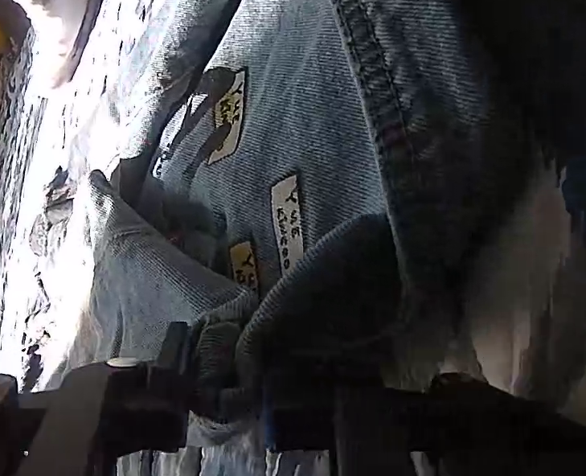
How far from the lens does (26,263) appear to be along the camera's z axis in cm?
68.8

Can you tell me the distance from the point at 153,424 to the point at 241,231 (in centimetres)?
10.3

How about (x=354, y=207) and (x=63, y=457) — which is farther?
(x=354, y=207)

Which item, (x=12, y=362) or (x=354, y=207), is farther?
(x=12, y=362)

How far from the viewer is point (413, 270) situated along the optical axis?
124 mm

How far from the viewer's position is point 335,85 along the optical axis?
169mm

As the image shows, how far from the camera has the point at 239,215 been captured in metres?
0.197

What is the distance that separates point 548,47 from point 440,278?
5.6 cm

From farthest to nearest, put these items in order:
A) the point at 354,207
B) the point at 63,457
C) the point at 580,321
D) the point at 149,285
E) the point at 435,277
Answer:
the point at 149,285 → the point at 354,207 → the point at 435,277 → the point at 580,321 → the point at 63,457

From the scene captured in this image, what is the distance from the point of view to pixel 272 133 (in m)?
0.192

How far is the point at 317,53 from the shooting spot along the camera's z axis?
179 millimetres

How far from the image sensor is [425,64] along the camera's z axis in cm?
12.7

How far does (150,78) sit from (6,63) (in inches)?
68.23

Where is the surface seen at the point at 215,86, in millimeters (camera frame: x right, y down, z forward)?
(-30, -59, 229)

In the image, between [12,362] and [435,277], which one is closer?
[435,277]

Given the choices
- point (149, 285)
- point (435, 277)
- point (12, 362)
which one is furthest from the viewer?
point (12, 362)

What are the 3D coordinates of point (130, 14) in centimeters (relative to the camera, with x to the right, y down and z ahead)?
(-12.6, -17.7, 44.0)

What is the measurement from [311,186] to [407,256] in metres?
0.054

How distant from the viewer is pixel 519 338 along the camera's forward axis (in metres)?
0.115

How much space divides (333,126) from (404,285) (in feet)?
0.194

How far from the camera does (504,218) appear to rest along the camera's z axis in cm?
12.4

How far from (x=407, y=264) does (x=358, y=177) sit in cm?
3.8

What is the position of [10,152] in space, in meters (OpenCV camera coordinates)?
(-0.626, -0.187, 1.226)
